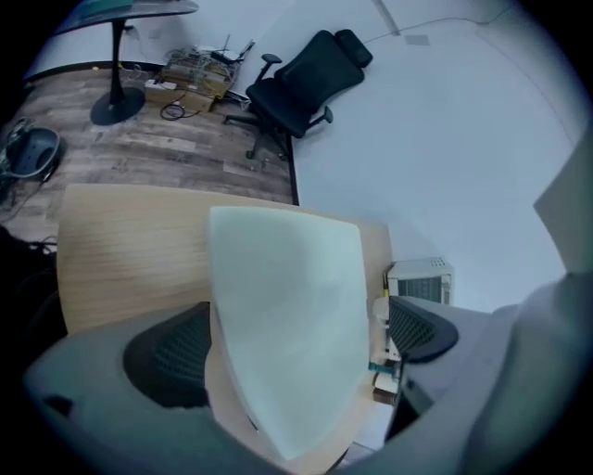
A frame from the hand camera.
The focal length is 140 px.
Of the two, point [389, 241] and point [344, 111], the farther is point [344, 111].
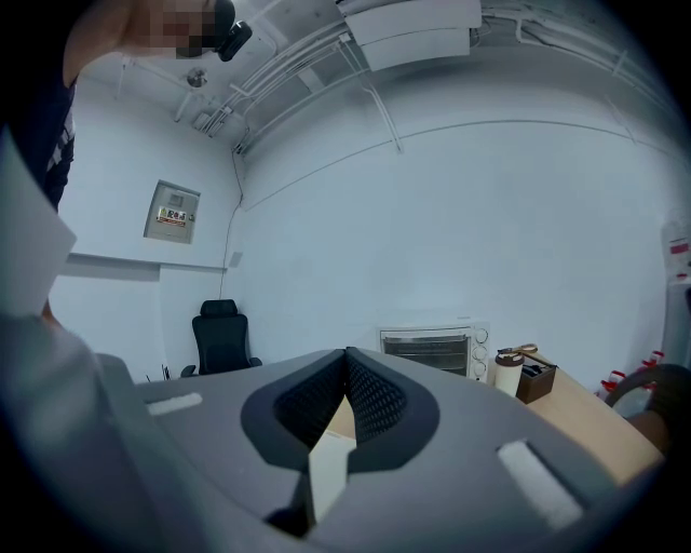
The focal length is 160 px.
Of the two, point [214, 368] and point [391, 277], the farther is point [214, 368].
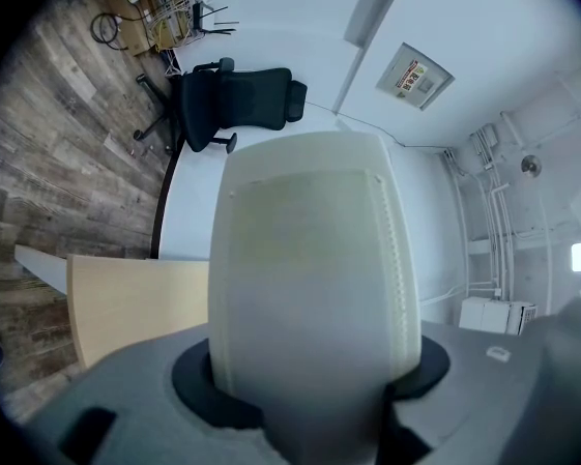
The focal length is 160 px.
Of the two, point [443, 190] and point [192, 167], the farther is point [443, 190].
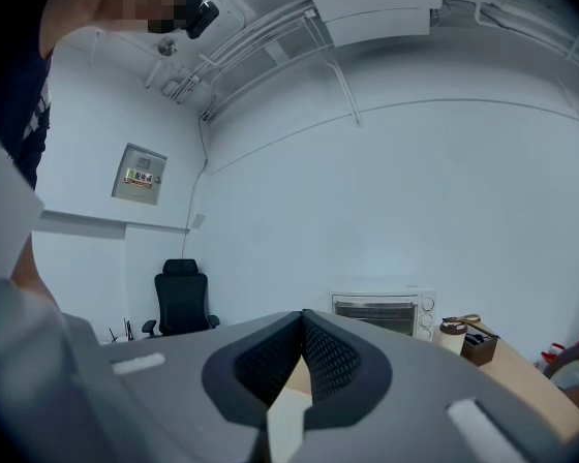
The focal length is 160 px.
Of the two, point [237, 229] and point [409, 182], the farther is point [237, 229].
